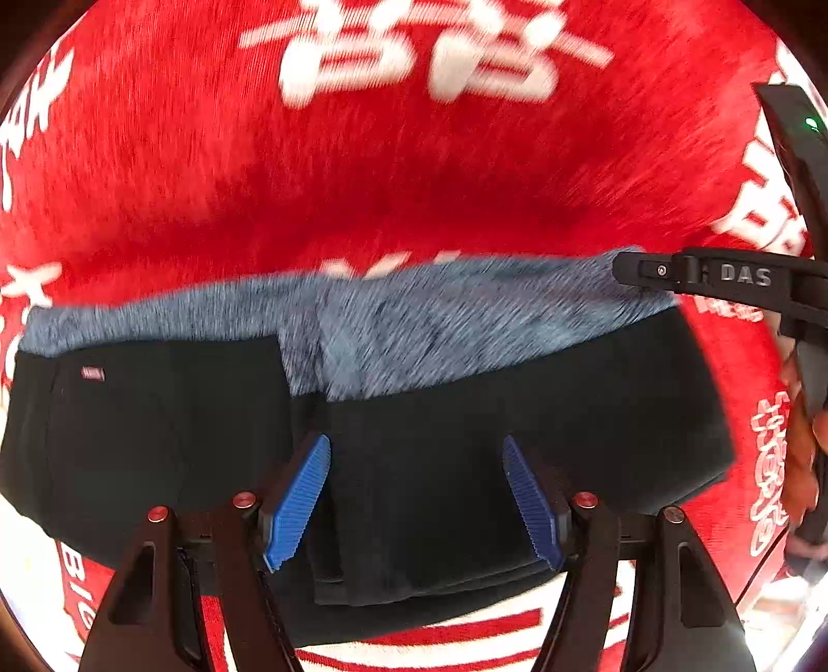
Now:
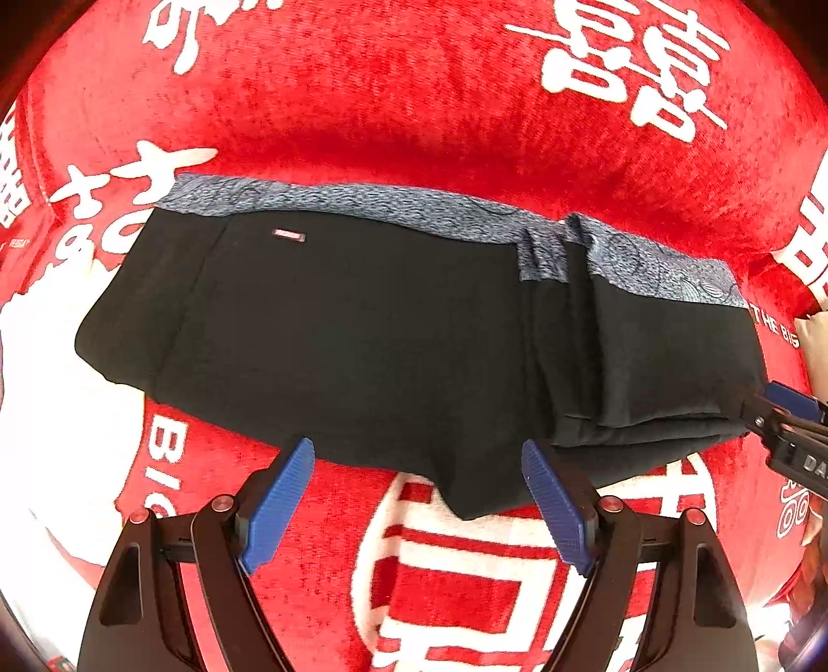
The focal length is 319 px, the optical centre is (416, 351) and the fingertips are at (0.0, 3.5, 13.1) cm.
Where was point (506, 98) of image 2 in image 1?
[250, 138]
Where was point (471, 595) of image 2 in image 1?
out of view
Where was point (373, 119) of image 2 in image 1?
[143, 213]
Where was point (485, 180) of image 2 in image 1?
[282, 237]
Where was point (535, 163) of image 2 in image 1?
[325, 198]
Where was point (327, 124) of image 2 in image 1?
[113, 231]
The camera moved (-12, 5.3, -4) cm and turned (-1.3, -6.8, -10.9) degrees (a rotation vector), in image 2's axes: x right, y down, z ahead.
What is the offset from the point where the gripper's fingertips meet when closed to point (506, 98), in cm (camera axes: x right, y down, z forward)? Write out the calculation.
In image 1: (250, 138)
Lens distortion: too large to triangulate
Depth ≈ 17.6 cm
Right of the camera ≈ 6.8 cm
Down from the camera ≈ -18.9 cm
Offset = (right, down, depth) - fingertips = (6.8, -18.9, 17.6) - (0.0, 3.5, 13.1) = (6.8, -22.4, 4.5) cm
Would the fingertips close on that exact spot? no
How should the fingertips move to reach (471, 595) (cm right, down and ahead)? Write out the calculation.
In image 1: out of view, so can't triangulate
Depth ≈ 14.9 cm
Right of the camera ≈ 3.3 cm
Down from the camera ≈ 14.7 cm
Offset = (right, down, depth) - fingertips = (3.3, 14.7, 14.9) - (0.0, 3.5, 13.1) = (3.3, 11.2, 1.8) cm
Would the fingertips close on that exact spot? no
